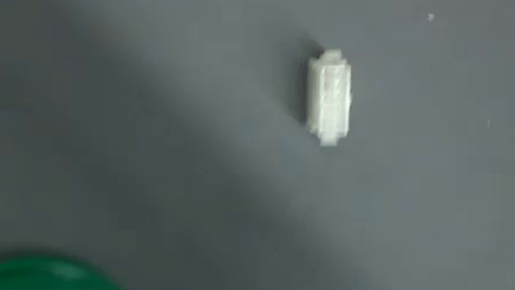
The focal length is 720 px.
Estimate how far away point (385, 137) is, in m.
0.260
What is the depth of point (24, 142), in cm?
25.8
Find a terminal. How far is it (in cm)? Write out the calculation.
Position in the image: (330, 98)
Opposite edges: (328, 50), (328, 146)
Apparent size = 146 − 50 = 96 px
Physical size ≈ 3.3 cm
Distance from the camera = focal length × physical size ÷ apparent size = 720 × 3.3 ÷ 96 = 24.8 cm
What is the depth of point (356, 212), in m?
0.266
